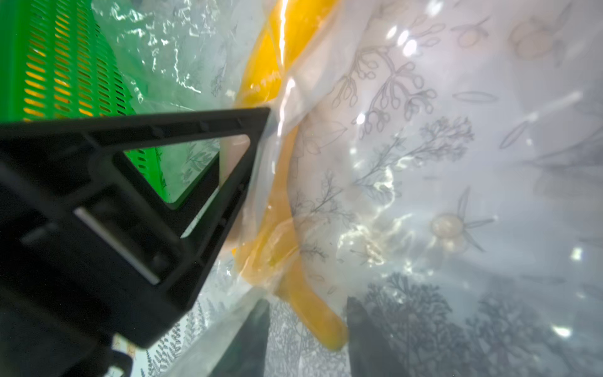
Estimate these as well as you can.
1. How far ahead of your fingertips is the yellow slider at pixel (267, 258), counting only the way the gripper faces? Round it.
0.03 metres
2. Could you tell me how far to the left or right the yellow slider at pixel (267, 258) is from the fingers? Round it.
Left by 0.02 metres
